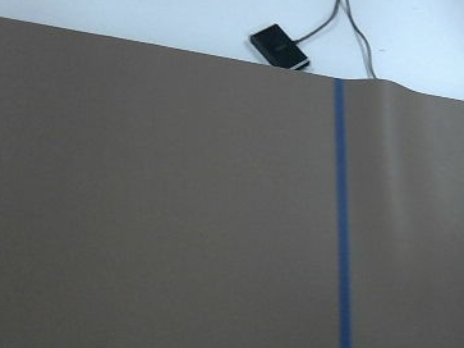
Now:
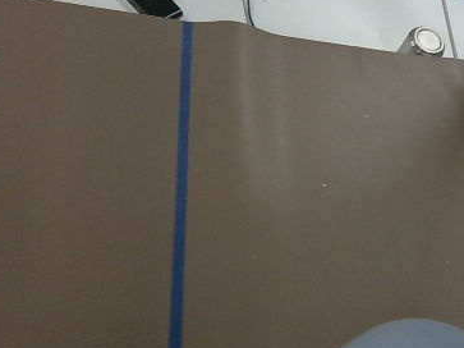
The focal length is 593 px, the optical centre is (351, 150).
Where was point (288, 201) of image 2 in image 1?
[443, 266]
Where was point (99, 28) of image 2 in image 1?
[258, 86]
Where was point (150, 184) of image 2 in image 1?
[318, 248]
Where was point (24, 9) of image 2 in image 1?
[190, 65]
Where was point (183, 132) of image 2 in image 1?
[343, 193]
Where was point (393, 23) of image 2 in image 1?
out of view
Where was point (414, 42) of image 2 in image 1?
out of view
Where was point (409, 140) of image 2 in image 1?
out of view
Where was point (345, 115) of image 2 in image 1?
out of view
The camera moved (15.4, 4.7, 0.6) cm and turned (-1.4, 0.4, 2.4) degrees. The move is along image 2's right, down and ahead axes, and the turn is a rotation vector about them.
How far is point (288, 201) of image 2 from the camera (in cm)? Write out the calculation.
Same point in image 1: (443, 266)
Lens distortion: small
Corrected for the turn = (443, 266) rotated by (1.4, -0.4, -2.4) degrees = (443, 247)
Shift in x = 443 − 288 = 155 px
Pixels from centre = 443 − 351 = 92 px
Depth = (focal length × move right − pixels from centre × move ahead) / shift = (593 × 15.4 − 92 × 0.6) / 155 = (9132.2 − 55.2) / 155 = 9077 / 155 = 58.6 cm
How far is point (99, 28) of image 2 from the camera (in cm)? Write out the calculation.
Same point in image 1: (258, 86)
Lens distortion: small
Corrected for the turn = (258, 86) rotated by (1.4, -0.4, -2.4) degrees = (251, 75)
Shift in x = 251 − 99 = 152 px
Pixels from centre = 251 − 351 = -100 px
Depth = (focal length × move right − pixels from centre × move ahead) / shift = (593 × 15.4 − (-100) × 0.6) / 152 = (9132.2 − (-60)) / 152 = 9192.2 / 152 = 60.5 cm
